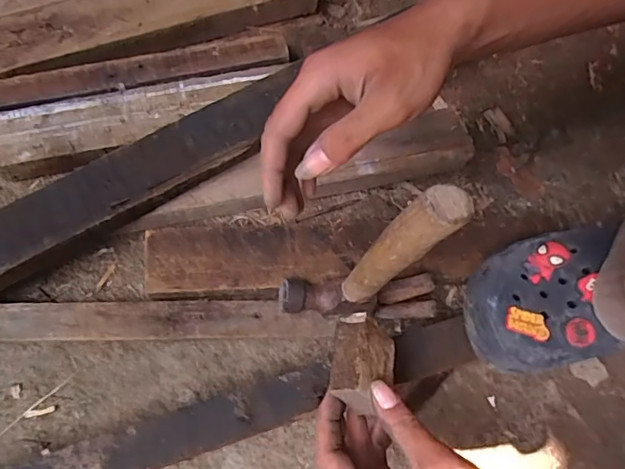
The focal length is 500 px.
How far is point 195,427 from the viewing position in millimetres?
382

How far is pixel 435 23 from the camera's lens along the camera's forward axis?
0.962 ft

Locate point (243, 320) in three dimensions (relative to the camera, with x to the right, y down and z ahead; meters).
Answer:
(-0.063, 0.078, 0.452)

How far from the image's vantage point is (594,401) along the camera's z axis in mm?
494

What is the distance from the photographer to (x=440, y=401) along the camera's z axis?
1.555 ft

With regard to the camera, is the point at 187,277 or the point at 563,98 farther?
the point at 563,98

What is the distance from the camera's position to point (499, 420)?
18.73 inches

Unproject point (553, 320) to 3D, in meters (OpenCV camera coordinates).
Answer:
(0.183, 0.066, 0.402)

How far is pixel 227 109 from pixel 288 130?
0.616 feet

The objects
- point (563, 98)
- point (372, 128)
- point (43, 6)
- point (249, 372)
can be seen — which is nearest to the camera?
point (372, 128)

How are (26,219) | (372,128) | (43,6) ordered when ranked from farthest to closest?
(43,6) > (26,219) > (372,128)

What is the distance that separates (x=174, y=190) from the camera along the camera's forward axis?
448mm

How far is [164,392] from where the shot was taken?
1.457ft

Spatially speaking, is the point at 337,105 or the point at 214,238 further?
the point at 214,238

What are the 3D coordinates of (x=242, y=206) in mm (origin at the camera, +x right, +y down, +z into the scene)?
(-71, -28, 501)

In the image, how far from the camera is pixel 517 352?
15.49 inches

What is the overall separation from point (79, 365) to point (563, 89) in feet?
2.025

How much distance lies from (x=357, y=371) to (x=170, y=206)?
23.9 cm

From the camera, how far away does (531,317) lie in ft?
1.303

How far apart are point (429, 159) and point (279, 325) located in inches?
8.90

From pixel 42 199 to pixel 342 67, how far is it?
288 millimetres

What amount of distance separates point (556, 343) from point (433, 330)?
0.090 meters

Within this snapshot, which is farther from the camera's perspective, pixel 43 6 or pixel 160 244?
pixel 43 6
